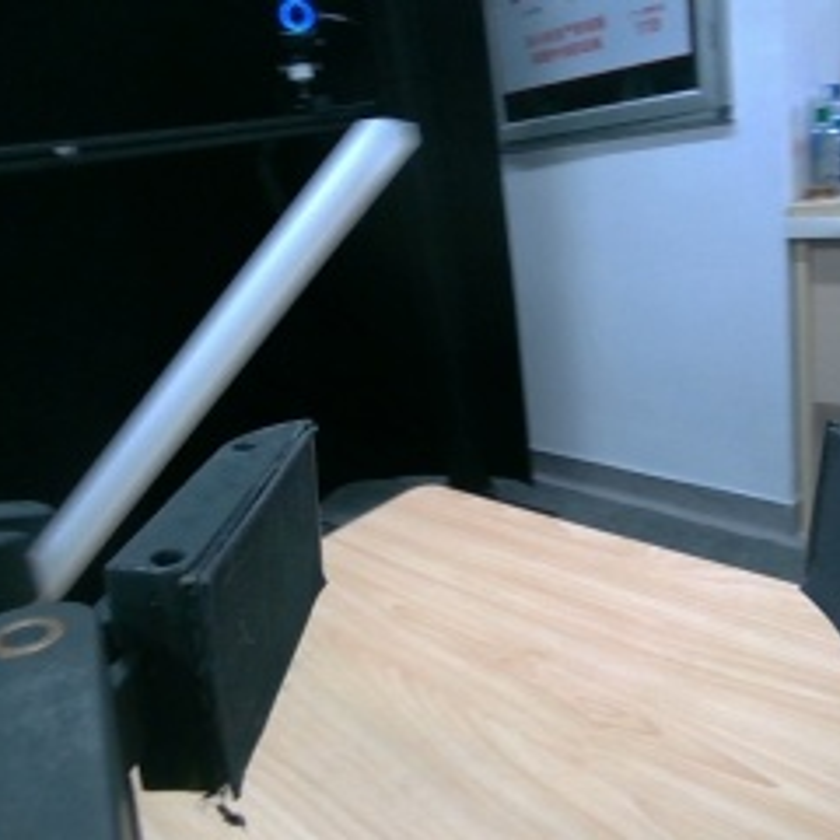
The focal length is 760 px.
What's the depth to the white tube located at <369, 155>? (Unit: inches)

9.2 in

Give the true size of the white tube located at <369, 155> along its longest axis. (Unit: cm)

17.2 cm

